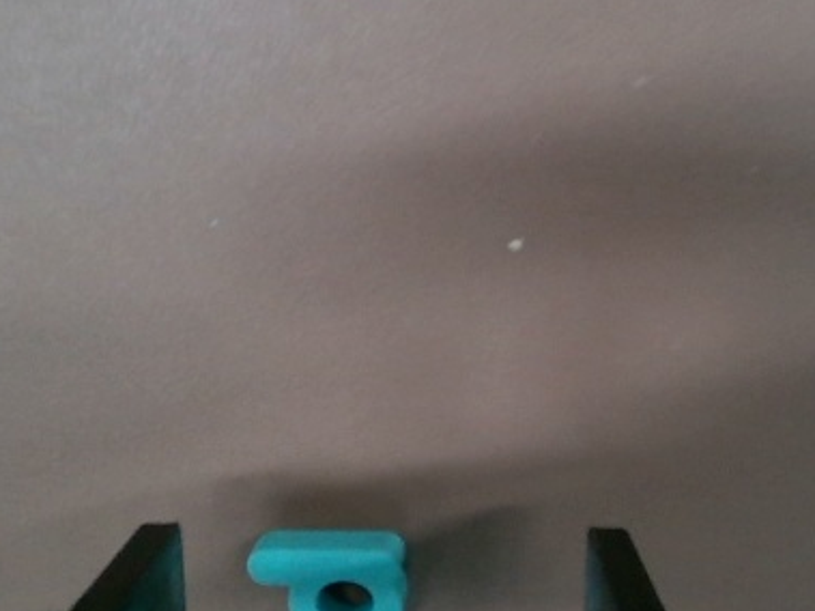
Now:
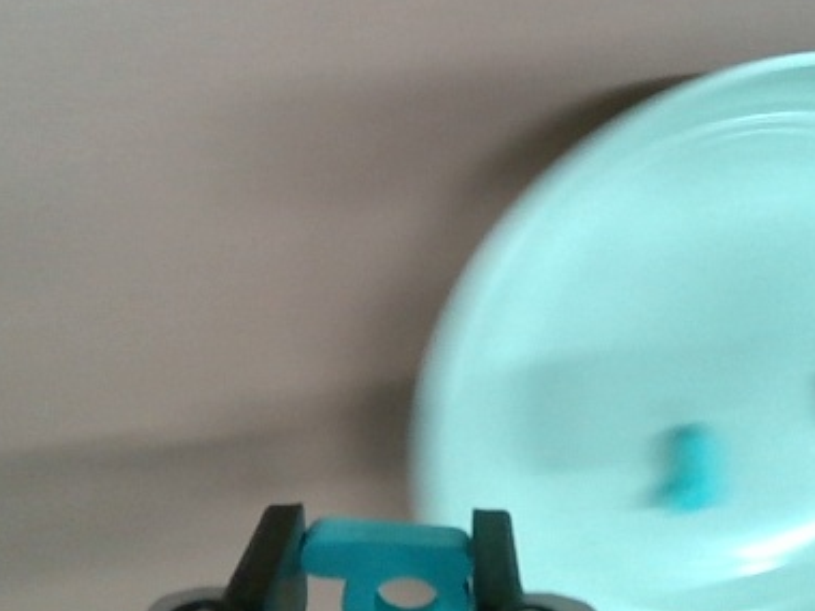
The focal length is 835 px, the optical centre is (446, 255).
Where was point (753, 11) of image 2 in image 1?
out of view
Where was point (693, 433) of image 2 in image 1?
out of view
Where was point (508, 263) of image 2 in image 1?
out of view
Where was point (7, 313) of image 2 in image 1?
out of view
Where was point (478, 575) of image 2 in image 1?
on the gripper
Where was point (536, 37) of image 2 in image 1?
out of view
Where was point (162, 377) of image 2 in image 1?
out of view
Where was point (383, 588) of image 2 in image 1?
moved
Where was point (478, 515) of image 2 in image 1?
on the gripper
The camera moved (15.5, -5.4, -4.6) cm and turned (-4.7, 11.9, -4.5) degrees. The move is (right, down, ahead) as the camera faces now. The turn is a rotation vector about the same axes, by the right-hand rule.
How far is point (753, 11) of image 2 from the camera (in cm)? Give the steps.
In image 1: out of view, so can't triangulate
Depth ≈ 21.6 cm
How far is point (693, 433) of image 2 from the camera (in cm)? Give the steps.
In image 1: out of view, so can't triangulate
Depth ≈ 24.1 cm
